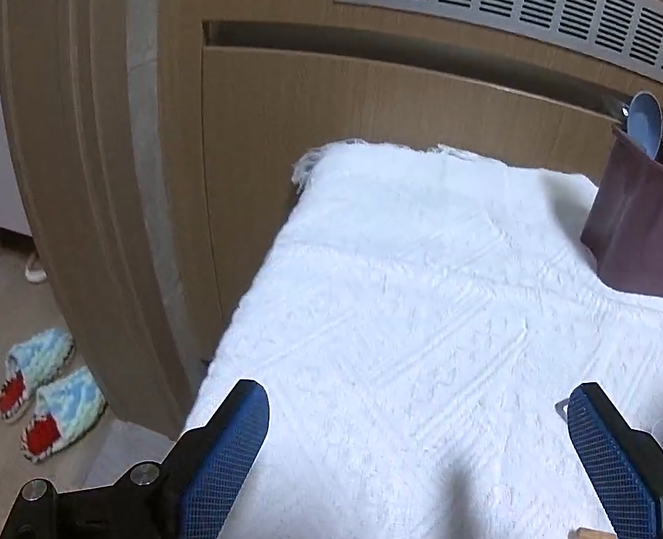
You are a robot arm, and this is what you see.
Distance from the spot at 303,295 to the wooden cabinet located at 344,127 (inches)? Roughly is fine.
Approximately 9 in.
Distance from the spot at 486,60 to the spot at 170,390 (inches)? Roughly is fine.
Approximately 23 in.
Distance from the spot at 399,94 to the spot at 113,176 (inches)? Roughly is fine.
Approximately 11 in.
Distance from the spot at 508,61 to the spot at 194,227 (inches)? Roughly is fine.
Approximately 16 in.
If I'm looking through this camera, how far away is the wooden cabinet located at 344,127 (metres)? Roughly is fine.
0.40 m or so.
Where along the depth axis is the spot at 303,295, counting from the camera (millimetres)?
228 mm or so.
